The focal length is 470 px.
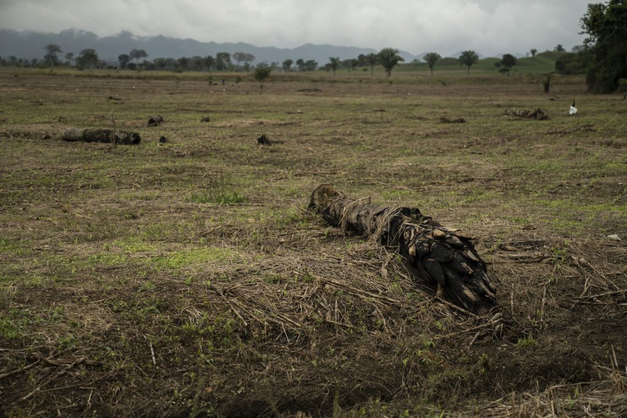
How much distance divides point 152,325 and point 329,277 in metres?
1.74

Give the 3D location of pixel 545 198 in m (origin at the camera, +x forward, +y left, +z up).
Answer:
(8.33, -4.16, 0.18)

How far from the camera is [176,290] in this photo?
14.6ft

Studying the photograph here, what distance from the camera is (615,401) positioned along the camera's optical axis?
3.19 metres

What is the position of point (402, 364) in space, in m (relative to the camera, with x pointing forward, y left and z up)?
(3.74, -0.72, -1.25)

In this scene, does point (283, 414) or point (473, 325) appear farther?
point (473, 325)

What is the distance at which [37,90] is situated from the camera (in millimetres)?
35688

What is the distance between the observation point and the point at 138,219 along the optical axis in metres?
7.08

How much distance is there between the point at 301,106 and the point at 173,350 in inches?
1032

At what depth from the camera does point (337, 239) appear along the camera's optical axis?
5926mm

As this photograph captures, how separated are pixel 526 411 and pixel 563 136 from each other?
1478cm

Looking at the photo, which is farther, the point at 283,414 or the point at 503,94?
the point at 503,94

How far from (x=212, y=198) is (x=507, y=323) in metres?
5.46

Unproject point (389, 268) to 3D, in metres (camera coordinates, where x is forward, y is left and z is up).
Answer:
(4.98, -0.81, -0.63)

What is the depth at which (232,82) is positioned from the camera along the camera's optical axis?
201 feet

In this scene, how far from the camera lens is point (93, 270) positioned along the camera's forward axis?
4.83 meters

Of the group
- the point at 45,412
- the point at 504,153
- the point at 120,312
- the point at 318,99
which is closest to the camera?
the point at 45,412

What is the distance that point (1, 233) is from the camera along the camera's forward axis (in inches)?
243

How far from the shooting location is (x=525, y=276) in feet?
16.3

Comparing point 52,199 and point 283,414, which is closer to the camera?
point 283,414

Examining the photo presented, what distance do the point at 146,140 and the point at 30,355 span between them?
12.2m

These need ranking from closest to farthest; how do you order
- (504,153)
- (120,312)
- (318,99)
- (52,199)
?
1. (120,312)
2. (52,199)
3. (504,153)
4. (318,99)

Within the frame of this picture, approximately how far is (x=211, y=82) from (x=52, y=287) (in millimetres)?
53132
